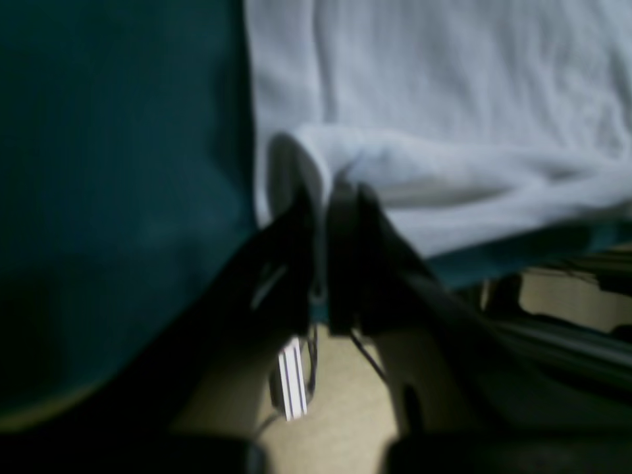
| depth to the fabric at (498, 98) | 19.6 centimetres. |
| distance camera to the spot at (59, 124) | 11.9 centimetres. |
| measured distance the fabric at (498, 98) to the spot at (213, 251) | 17.4 centimetres. |
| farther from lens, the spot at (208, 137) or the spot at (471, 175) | The spot at (471, 175). |
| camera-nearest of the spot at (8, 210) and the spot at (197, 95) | The spot at (8, 210). |
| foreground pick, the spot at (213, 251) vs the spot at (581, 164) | The spot at (213, 251). |
